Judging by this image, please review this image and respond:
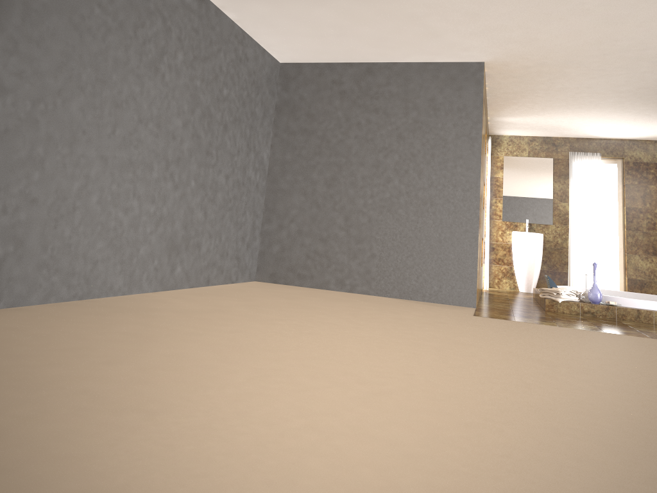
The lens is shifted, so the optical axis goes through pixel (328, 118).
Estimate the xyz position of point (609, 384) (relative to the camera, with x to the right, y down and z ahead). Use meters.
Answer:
(1.27, 1.19, 2.50)

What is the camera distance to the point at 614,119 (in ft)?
25.3

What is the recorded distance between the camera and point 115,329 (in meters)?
2.68

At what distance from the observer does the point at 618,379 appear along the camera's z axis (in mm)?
2615

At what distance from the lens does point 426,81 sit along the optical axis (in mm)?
6010

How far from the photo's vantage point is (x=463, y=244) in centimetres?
552

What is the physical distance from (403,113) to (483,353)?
3306 mm

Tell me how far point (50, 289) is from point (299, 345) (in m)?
1.60

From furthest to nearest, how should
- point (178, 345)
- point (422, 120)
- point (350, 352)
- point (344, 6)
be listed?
point (422, 120) → point (344, 6) → point (350, 352) → point (178, 345)

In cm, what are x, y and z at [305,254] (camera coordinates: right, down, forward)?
(-25, 146, 595)

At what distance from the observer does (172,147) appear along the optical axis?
4.45m

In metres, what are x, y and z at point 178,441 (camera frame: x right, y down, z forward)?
(-0.37, 0.80, 1.37)

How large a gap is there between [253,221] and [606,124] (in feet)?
17.5

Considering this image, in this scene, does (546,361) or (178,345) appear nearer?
(178,345)

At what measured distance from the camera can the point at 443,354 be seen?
283 cm

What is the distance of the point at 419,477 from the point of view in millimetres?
1290

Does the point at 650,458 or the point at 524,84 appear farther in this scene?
the point at 524,84

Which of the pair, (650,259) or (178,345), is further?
(650,259)

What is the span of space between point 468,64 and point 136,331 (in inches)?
171

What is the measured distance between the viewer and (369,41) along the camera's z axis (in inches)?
221

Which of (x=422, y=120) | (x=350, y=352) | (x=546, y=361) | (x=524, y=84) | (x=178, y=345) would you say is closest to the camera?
(x=178, y=345)

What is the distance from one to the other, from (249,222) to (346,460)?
182 inches

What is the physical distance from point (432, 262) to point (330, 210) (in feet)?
3.94
